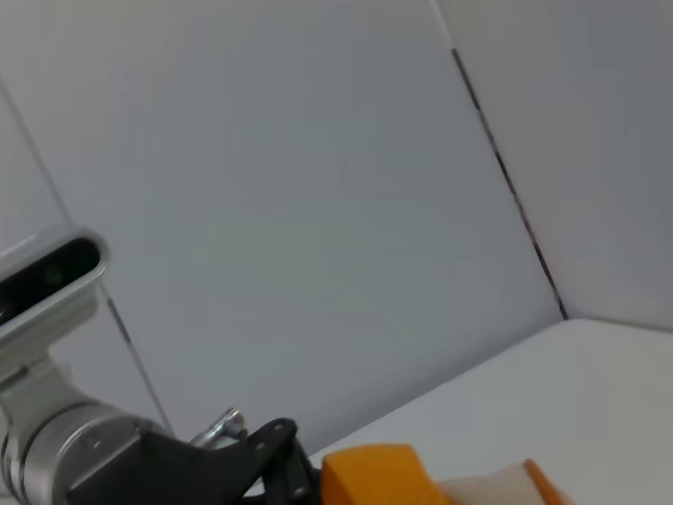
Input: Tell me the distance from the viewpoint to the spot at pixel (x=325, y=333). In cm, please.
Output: 80.5 cm
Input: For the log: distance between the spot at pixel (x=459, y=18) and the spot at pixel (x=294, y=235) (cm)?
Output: 25.9 cm
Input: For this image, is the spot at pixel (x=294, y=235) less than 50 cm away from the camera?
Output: no
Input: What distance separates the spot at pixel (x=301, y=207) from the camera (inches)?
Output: 31.0 in
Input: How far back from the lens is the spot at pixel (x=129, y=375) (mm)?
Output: 746 mm
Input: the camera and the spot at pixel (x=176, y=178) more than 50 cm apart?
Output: yes
